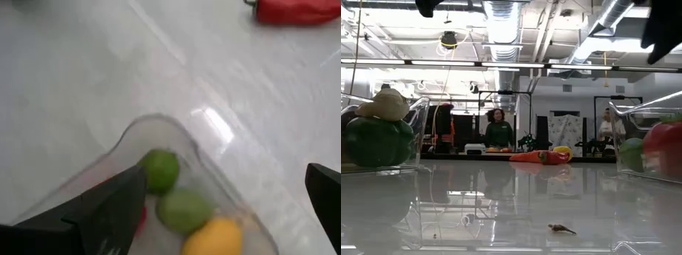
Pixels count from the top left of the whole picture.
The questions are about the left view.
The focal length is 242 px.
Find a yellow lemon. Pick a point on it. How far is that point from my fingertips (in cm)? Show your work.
Where the fingertips would meet: pixel (228, 176), depth ≈ 10.9 cm
Yellow lemon: pixel (212, 242), depth ≈ 23.2 cm
Forward = object depth - fingertip depth = 23.2 - 10.9 = 12.3 cm
Right of the fingertips ≈ -0.3 cm
Down from the fingertips ≈ 8.5 cm
Straight-line distance = sqrt(forward^2 + right^2 + down^2) = sqrt(12.3^2 + (-0.3)^2 + 8.5^2) = 15.0 cm
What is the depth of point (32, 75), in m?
0.320
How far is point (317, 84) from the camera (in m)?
0.326
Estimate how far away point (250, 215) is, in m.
0.290
